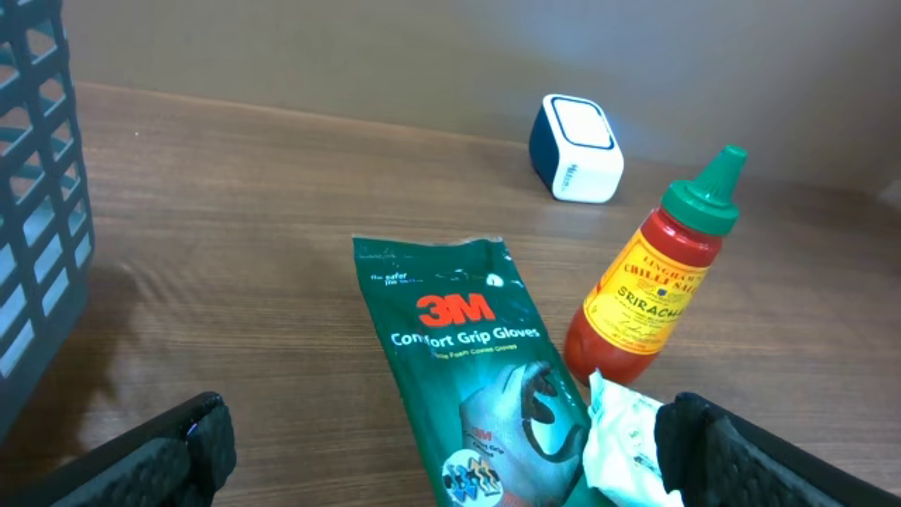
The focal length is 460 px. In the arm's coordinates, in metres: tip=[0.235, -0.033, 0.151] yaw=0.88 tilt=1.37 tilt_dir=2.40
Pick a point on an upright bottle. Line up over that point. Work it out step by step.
Upright bottle: at (641, 288)
Going straight down, the gripper lands: below the picture
Gap right in the picture ≈ 0.144 m
Gap up in the picture ≈ 0.163 m
Picture right, in the arm's axes = (cos(yaw), sin(yaw)) = (cos(0.88), sin(0.88)) = (0.637, 0.771)
Picture up, in the arm's axes = (-sin(yaw), cos(yaw)) = (-0.771, 0.637)
Move = gap right * picture right + gap up * picture up = 0.144 * (0.637, 0.771) + 0.163 * (-0.771, 0.637) = (-0.034, 0.215) m
Target = tip + move = (0.235, -0.033) + (-0.034, 0.215) = (0.201, 0.182) m
Length of the move = sqrt((-0.034)^2 + 0.215^2) = 0.218 m
Lined up before moving (within 0.02 m)? 0.218 >= 0.02, so no
